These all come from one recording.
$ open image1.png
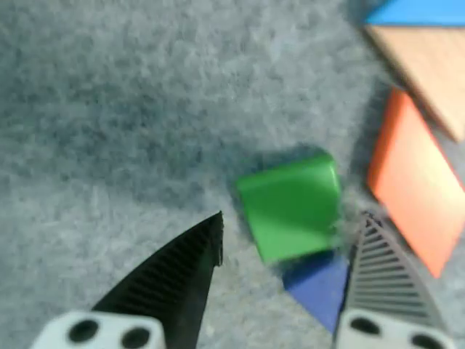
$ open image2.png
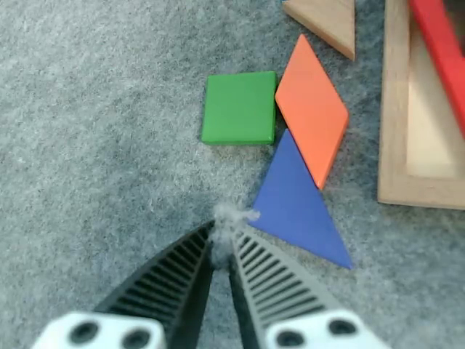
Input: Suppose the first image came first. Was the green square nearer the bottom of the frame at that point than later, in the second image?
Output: Yes.
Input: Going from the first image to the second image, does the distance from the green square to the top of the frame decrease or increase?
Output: Decrease.
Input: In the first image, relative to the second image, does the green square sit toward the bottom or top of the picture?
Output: Bottom.
